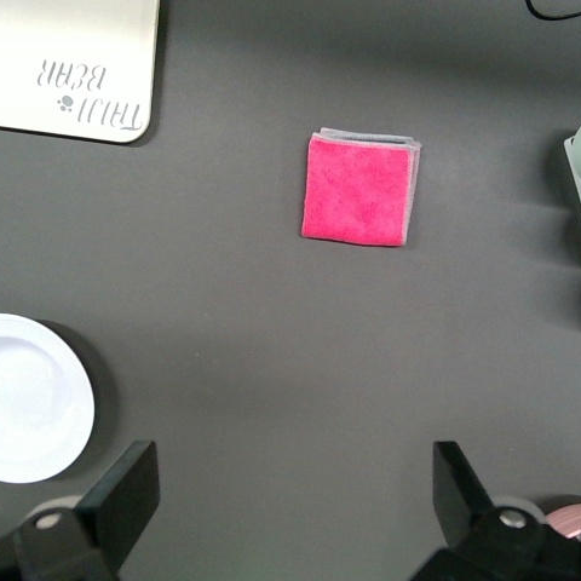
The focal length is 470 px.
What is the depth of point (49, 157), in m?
0.57
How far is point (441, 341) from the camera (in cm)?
56.0
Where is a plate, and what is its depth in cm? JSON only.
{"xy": [11, 408], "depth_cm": 60.6}
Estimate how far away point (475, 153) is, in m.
0.53
